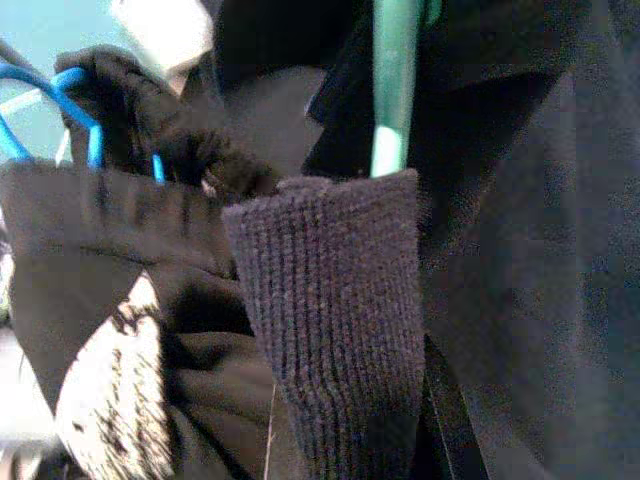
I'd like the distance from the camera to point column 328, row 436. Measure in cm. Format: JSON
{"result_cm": 5.7}
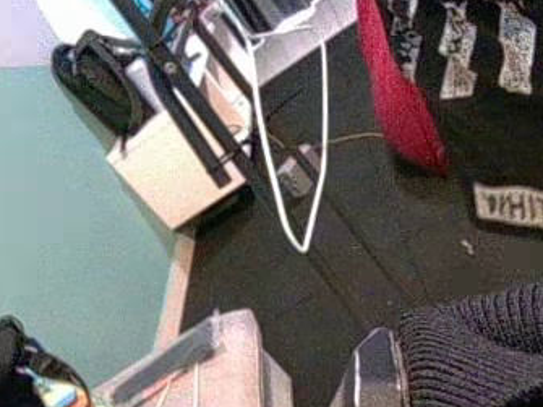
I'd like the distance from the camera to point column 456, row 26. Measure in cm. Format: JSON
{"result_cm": 67.0}
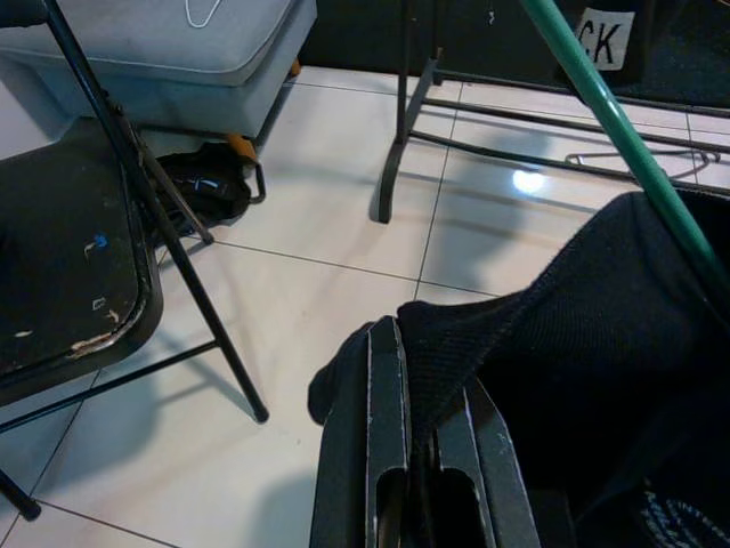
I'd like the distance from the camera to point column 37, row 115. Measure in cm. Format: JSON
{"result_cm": 104.8}
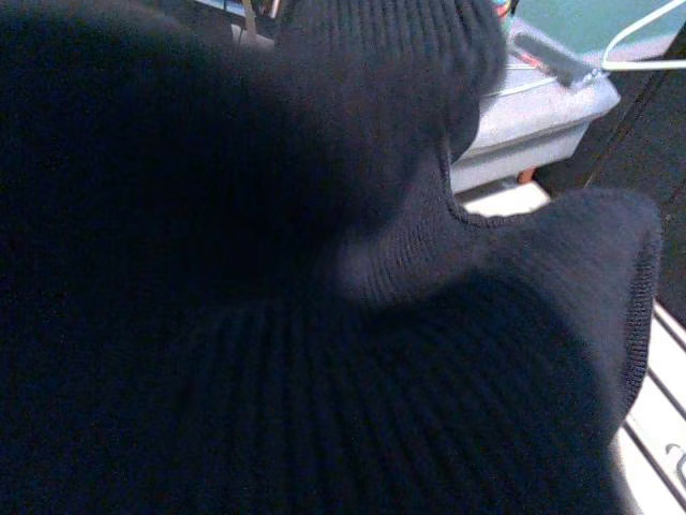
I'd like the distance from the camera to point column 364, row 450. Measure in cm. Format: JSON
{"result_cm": 6.6}
